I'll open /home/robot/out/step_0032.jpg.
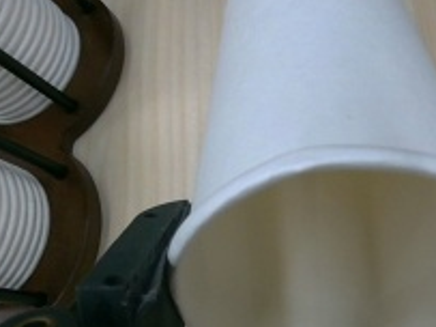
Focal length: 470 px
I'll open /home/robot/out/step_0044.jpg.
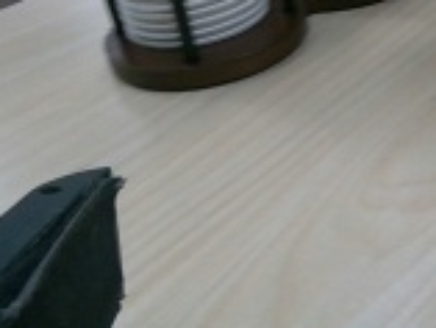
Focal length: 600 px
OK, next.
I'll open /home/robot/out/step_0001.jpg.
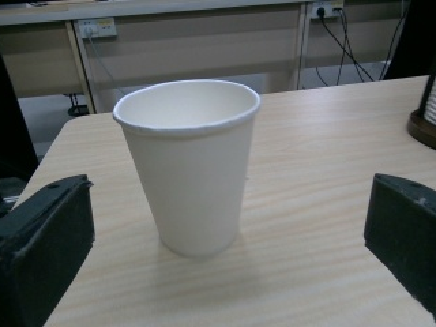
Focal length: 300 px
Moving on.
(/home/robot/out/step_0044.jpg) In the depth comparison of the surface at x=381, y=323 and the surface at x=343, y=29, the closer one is the surface at x=381, y=323.
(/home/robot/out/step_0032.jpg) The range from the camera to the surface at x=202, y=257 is 0.073 m.
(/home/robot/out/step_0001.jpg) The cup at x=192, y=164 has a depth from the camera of 0.137 m.
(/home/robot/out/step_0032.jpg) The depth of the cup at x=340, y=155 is 0.058 m.
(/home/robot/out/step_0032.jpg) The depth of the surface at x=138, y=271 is 0.071 m.
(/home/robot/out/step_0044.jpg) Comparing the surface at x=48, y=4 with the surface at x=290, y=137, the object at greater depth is the surface at x=48, y=4.
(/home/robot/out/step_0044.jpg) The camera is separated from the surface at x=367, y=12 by 0.322 m.
